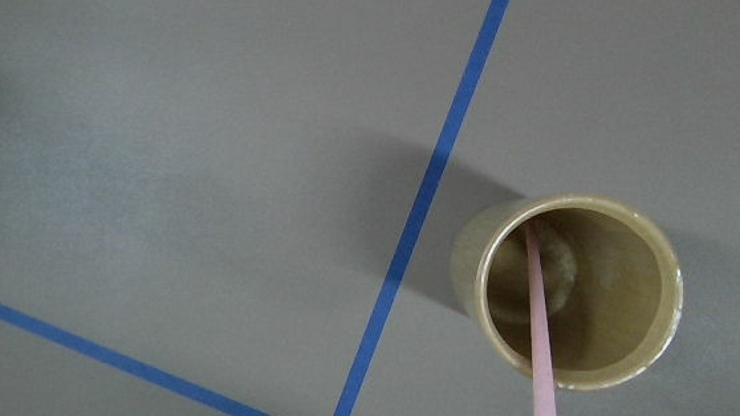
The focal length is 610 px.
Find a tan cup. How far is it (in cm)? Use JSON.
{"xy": [613, 277], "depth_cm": 30.6}
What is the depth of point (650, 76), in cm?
36.4
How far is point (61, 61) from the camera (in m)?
0.401
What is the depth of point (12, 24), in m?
0.404
